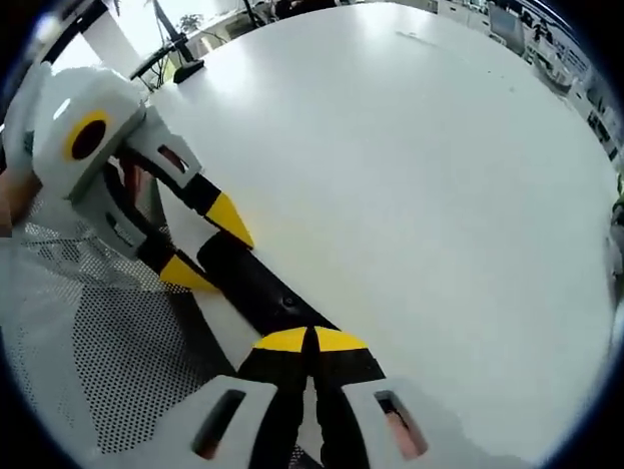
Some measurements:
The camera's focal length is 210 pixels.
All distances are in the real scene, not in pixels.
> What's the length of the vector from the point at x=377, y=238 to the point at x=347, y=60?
About 294 millimeters apart.
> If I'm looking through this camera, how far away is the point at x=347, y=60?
The depth is 247 millimeters.
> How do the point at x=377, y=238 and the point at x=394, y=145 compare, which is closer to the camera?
It's the point at x=377, y=238.
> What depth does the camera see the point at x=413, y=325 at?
The camera is 124 millimeters from the point at x=413, y=325.
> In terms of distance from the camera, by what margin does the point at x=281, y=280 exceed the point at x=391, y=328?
My estimate is 26 millimeters.
